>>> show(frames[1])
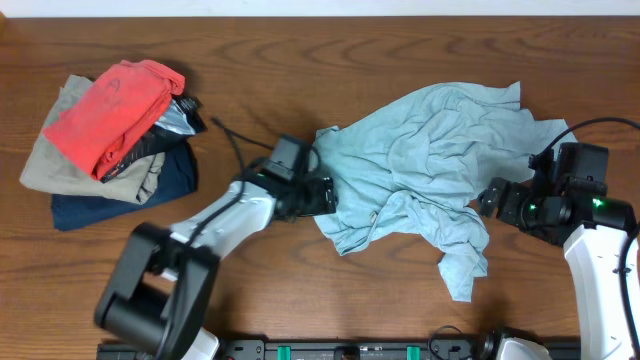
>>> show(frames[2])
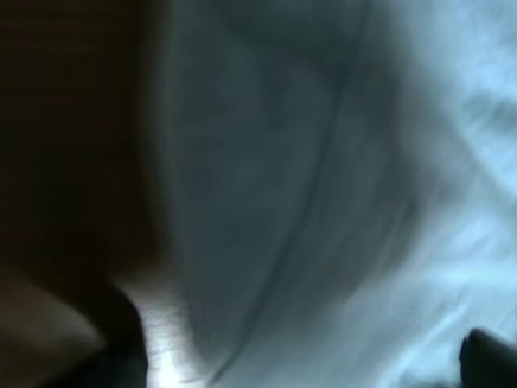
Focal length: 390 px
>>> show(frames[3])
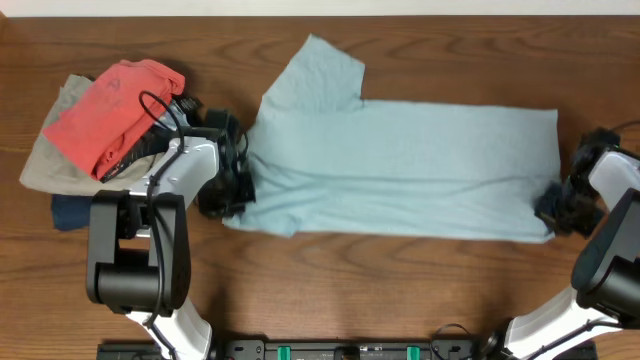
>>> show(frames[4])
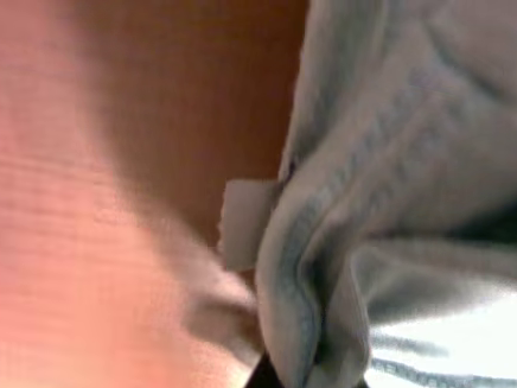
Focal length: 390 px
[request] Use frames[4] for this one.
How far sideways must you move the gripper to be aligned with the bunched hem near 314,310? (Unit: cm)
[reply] Right by 0.3 cm
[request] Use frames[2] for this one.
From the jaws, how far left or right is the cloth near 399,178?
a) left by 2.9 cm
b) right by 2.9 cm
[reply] b
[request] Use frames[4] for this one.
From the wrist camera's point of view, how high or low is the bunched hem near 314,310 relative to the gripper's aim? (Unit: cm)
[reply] Up by 1.1 cm
